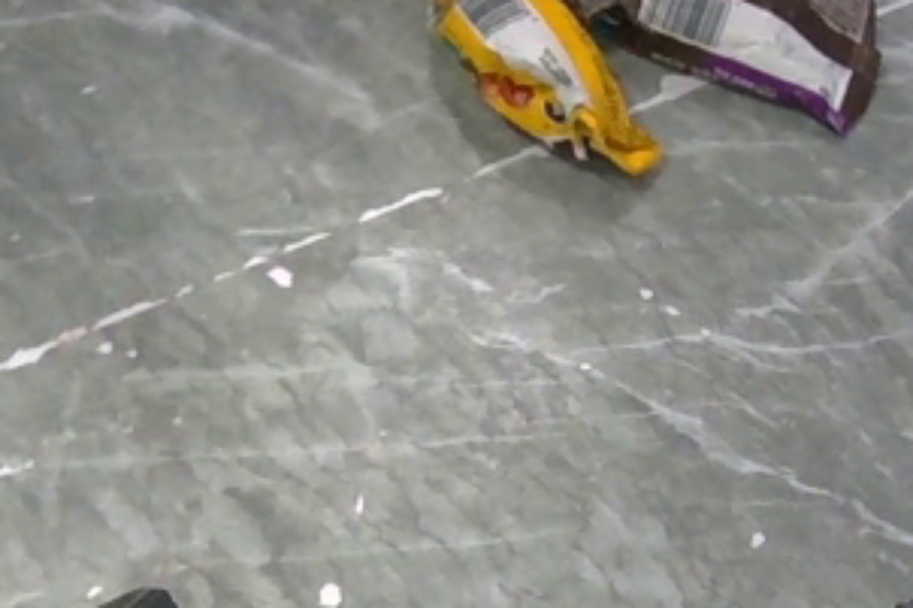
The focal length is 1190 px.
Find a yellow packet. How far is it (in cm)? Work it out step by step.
Position in the image: (539, 65)
Endpoints: (481, 92), (579, 22)
Apparent size = sqrt((579 - 481)^2 + (92 - 22)^2) = 120 px
Physical size ≈ 4.1 cm
Distance = focal length * physical size / apparent size = 1190 * 4.1 / 120 = 40.7 cm
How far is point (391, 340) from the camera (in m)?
0.388
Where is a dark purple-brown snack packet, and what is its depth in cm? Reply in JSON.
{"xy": [775, 34], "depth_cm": 42.5}
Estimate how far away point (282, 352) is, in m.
0.383
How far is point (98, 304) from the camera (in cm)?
38.5
